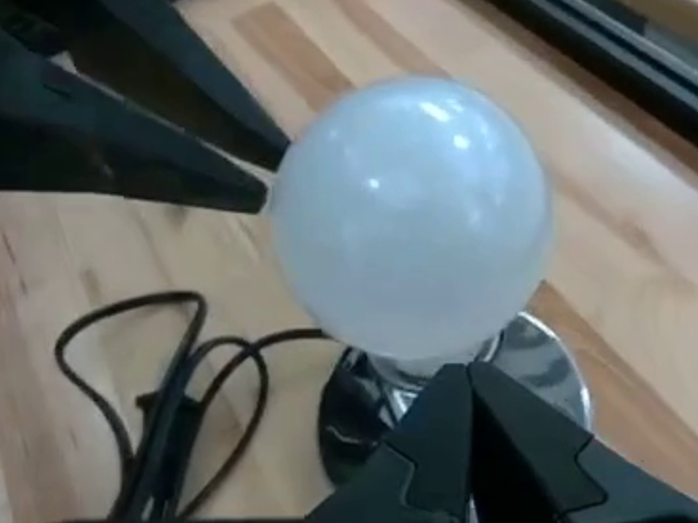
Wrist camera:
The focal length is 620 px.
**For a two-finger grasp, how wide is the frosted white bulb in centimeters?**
5.9

